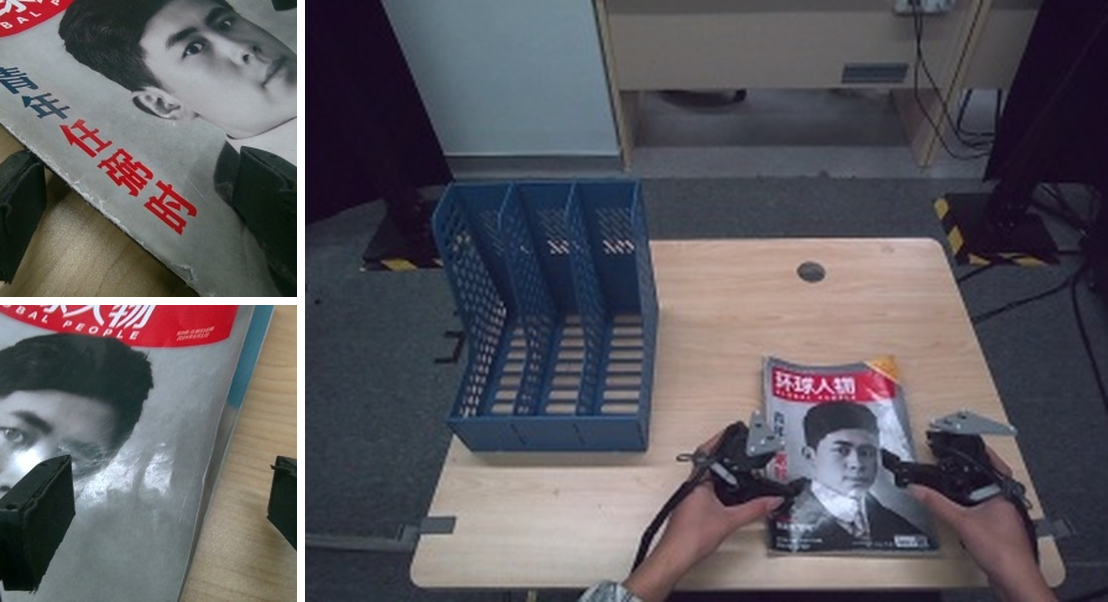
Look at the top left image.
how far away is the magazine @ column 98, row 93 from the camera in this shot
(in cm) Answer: 10.9 cm.
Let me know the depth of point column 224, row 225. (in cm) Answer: 8.9 cm.
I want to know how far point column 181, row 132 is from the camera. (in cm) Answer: 10.6 cm.
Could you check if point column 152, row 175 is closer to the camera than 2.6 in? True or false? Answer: False.
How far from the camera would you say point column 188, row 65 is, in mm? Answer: 132 mm.
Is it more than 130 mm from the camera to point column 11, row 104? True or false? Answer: False.
